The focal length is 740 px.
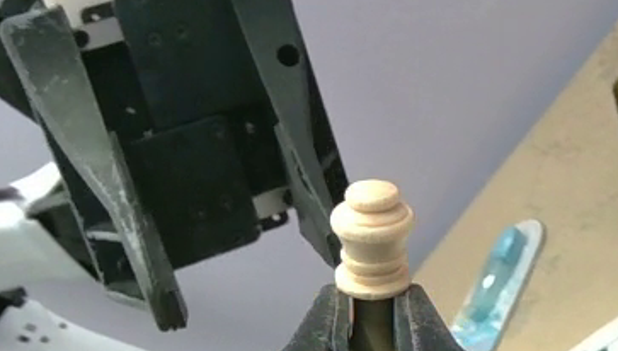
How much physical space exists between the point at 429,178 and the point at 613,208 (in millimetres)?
282

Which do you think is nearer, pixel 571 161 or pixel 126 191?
pixel 126 191

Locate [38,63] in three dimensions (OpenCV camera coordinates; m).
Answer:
(-0.087, -0.036, 0.253)

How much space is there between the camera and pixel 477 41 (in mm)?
815

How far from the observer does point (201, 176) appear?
0.916 feet

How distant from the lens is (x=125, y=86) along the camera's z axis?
0.283 m

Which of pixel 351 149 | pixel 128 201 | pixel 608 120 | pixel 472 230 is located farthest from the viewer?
pixel 351 149

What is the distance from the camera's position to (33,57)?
0.831 feet

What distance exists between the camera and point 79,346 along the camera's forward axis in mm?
563

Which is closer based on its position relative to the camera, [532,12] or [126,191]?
[126,191]

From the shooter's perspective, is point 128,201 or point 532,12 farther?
point 532,12

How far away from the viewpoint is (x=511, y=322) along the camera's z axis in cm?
61.2

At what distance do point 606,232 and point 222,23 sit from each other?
1.363 ft

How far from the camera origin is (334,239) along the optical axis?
0.219 m

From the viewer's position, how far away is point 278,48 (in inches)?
10.19

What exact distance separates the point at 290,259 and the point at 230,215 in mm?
579

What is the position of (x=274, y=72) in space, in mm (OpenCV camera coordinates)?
(-11, -34, 253)

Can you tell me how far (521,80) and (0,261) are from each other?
58.6cm

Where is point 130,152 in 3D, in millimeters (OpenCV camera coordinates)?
(-64, -8, 275)

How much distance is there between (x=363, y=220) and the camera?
13.2 cm

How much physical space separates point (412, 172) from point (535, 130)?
144 millimetres

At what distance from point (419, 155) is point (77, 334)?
42.6 cm

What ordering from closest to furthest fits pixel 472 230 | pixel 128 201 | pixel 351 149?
pixel 128 201, pixel 472 230, pixel 351 149
